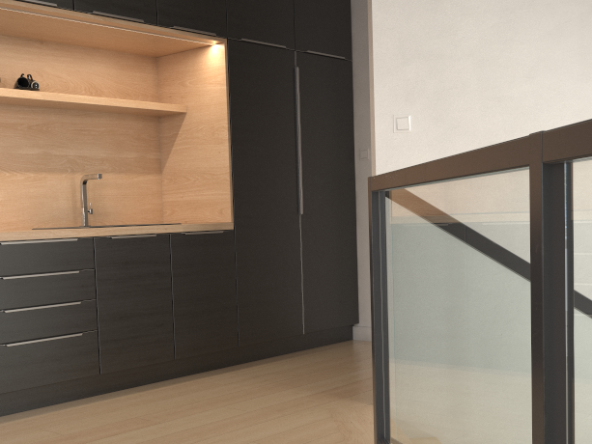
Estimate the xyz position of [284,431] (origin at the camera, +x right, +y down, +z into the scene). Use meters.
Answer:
(-0.05, 0.86, 3.45)

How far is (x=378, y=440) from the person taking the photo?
9.43 feet

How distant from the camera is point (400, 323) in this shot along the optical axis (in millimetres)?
2549

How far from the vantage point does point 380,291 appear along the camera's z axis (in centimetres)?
287

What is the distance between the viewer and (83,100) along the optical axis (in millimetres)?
4598

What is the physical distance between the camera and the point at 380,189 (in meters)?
2.70

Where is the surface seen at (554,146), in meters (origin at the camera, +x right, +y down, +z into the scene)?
(0.38, -0.11, 1.29)

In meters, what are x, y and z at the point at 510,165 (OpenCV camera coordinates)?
(0.36, -0.10, 1.48)

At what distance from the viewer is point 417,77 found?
3.87 meters

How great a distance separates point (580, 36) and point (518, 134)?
514 mm

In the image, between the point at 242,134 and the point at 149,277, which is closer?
the point at 149,277

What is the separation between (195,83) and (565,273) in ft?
13.2

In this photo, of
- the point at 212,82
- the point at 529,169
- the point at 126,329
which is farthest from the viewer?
the point at 212,82

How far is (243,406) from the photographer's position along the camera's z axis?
3.92m

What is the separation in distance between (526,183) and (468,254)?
376 mm

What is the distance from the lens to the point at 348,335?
19.3 ft

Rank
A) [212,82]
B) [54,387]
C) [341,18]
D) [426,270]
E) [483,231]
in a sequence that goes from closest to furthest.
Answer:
[483,231], [426,270], [54,387], [212,82], [341,18]

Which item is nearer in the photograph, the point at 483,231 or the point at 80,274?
the point at 483,231

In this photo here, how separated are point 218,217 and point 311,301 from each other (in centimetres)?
91

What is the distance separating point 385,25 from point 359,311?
2.53 meters

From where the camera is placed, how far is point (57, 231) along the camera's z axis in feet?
13.3

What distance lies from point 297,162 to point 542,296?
4.13 meters
